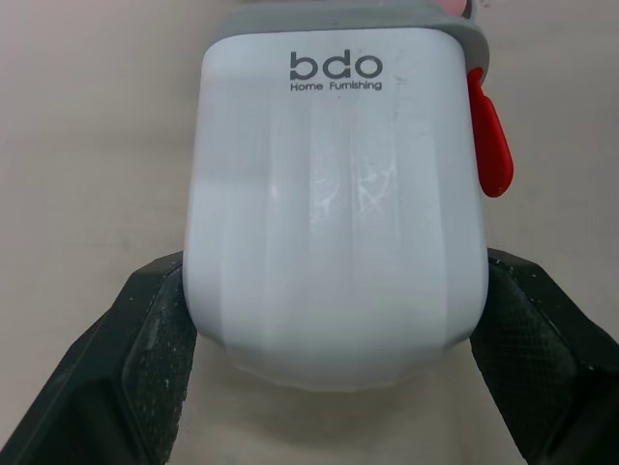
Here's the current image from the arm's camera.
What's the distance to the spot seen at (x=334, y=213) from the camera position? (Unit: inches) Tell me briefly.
About 2.8 inches.
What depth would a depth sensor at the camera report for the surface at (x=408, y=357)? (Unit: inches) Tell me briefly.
2.7 inches.
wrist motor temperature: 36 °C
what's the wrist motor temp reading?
36 °C
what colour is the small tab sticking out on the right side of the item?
The tab is red.
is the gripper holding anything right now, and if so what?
a white plastic item with bdo printed on it
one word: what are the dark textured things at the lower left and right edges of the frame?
Fingers
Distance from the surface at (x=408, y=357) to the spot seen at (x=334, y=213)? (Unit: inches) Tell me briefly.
Straight line: 1.1 inches.
